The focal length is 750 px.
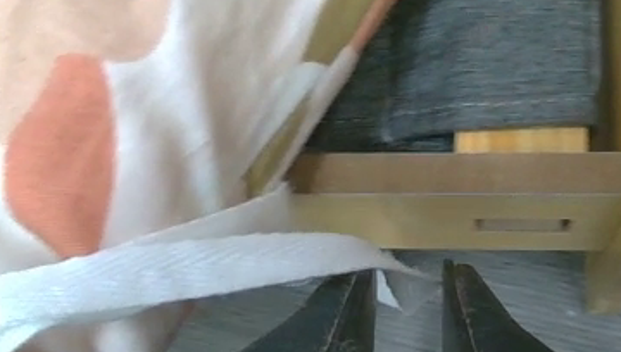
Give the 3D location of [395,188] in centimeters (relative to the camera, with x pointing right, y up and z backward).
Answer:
(1.8, -0.3, -15.7)

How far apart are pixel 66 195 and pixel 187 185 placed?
19mm

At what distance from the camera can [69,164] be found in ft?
0.372

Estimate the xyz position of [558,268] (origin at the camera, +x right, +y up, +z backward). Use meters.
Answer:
(0.081, -0.030, -0.236)

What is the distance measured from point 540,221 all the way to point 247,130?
0.233 feet

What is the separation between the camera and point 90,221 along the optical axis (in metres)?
0.114

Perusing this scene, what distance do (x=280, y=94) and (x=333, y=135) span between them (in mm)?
51

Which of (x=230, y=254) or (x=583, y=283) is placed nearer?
(x=230, y=254)

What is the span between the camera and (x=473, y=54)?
180 millimetres

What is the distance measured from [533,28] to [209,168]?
0.306ft

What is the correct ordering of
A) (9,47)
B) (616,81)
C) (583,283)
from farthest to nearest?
(583,283) > (616,81) > (9,47)

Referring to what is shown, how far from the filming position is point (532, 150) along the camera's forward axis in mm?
168

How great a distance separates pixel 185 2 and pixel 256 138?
0.027 m

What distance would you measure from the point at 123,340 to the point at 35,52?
0.044 meters

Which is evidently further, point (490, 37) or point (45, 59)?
point (490, 37)

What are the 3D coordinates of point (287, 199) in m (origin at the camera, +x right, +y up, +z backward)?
(-0.004, -0.004, -0.140)

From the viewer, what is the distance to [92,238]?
0.374 ft

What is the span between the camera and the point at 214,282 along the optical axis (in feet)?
0.368

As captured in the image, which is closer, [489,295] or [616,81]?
[489,295]

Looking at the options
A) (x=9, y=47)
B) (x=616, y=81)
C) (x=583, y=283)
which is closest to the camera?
(x=9, y=47)

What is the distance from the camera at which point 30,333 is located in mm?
103

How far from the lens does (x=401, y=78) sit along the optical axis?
0.191m

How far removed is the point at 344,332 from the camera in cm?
10.8
